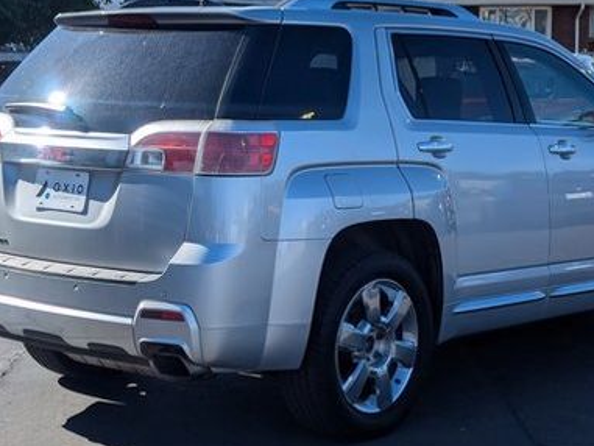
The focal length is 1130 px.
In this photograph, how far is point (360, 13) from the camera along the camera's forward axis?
5526mm

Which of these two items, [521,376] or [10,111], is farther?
[521,376]

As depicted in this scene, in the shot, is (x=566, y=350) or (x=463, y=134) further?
(x=566, y=350)

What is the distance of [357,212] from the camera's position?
16.5 ft

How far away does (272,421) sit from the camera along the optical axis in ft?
18.5

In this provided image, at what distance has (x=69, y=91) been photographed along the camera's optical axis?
203 inches

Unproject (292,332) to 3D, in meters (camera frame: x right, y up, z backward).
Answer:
(-0.02, -0.47, -4.84)

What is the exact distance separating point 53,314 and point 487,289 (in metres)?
2.21

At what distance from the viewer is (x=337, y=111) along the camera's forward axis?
5.13 meters

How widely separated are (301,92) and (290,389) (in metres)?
1.33

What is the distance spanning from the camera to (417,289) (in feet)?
17.7

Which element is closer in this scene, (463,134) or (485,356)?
(463,134)

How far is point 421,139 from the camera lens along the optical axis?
5430mm

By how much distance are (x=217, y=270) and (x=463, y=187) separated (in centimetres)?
155

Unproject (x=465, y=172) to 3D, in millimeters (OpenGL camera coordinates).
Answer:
(835, 251, -5598)

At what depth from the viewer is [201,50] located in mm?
4982

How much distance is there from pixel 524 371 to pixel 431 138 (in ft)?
5.86

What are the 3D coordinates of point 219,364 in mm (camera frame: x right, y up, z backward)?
(-321, -582, -4713)

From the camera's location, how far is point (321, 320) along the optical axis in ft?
16.4

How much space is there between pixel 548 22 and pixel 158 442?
27692mm

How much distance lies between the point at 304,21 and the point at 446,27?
1.06 m
